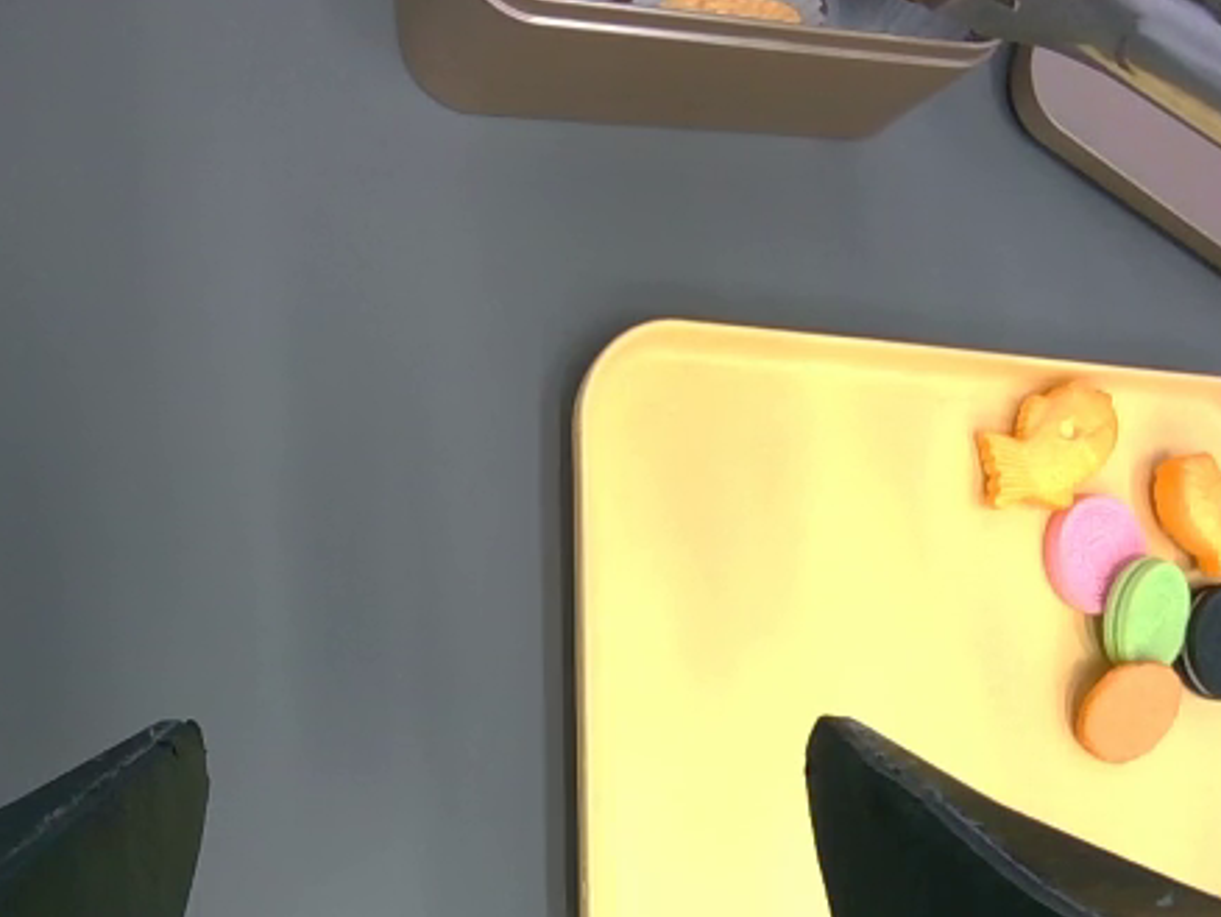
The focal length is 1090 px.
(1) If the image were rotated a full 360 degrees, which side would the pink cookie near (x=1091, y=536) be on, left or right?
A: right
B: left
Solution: A
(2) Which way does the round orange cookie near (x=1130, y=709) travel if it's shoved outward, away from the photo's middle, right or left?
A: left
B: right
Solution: B
